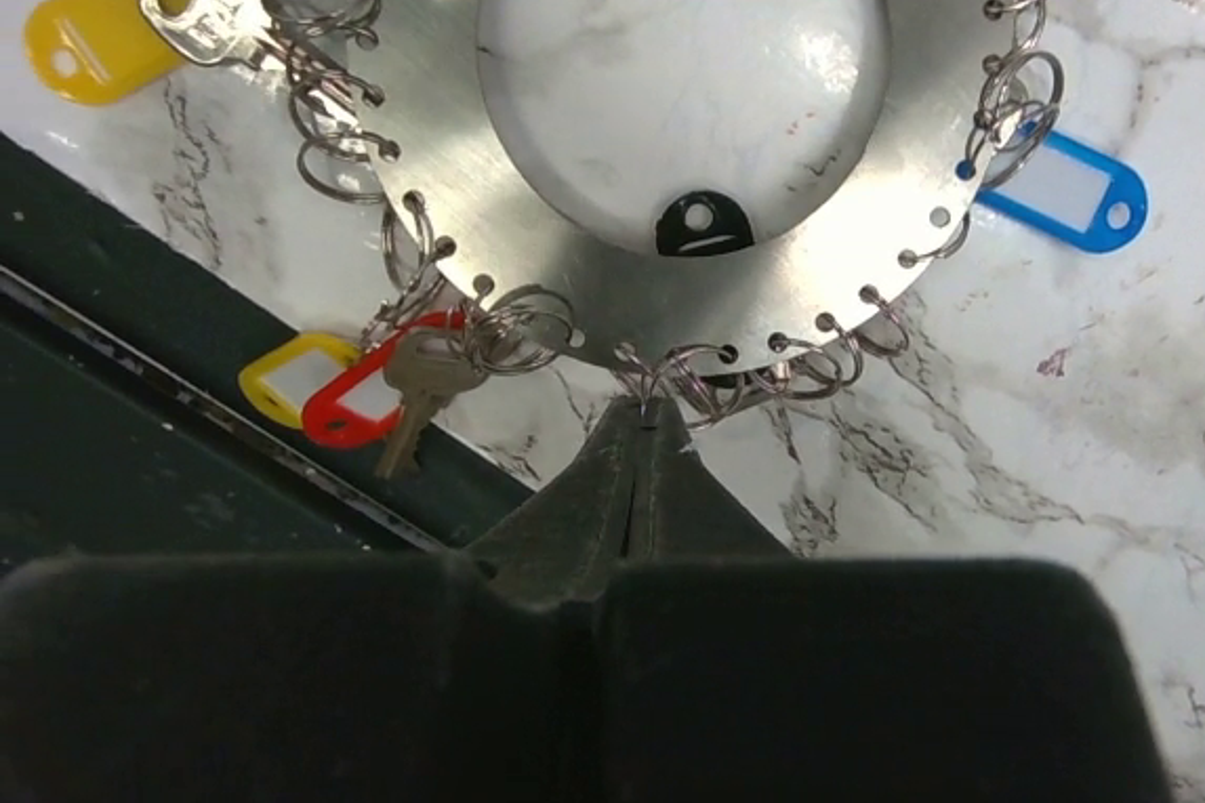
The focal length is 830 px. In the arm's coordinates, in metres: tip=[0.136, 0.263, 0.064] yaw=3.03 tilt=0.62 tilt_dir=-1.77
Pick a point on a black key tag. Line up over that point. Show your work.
Black key tag: at (703, 225)
Where the gripper would land: (640, 356)
Offset right in the image ≈ 0.015 m
Offset up in the image ≈ 0.027 m
Image right, in the arm's axes = (cos(yaw), sin(yaw)) = (cos(3.03), sin(3.03)) = (-0.994, 0.111)
Image up, in the arm's axes = (-sin(yaw), cos(yaw)) = (-0.111, -0.994)
Move = offset right × image right + offset up × image up = 0.015 × (-0.994, 0.111) + 0.027 × (-0.111, -0.994) = (-0.018, -0.025) m
Goal = tip + move = (0.136, 0.263) + (-0.018, -0.025) = (0.118, 0.238) m
Length of the move = √((-0.018)² + (-0.025)²) = 0.031 m
Lined up before the move (within 0.02 m)? 0.031 ≥ 0.02, so no
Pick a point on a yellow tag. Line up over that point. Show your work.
Yellow tag: at (91, 43)
Where the gripper would land: (640, 356)
Offset right in the image ≈ -0.114 m
Offset up in the image ≈ 0.069 m
Image right, in the arm's axes = (cos(yaw), sin(yaw)) = (cos(3.03), sin(3.03)) = (-0.994, 0.111)
Image up, in the arm's axes = (-sin(yaw), cos(yaw)) = (-0.111, -0.994)
Move = offset right × image right + offset up × image up = -0.114 × (-0.994, 0.111) + 0.069 × (-0.111, -0.994) = (0.106, -0.081) m
Goal = tip + move = (0.136, 0.263) + (0.106, -0.081) = (0.242, 0.182) m
Length of the move = √(0.106² + (-0.081)²) = 0.133 m
Lined up before the move (within 0.02 m)? 0.133 ≥ 0.02, so no
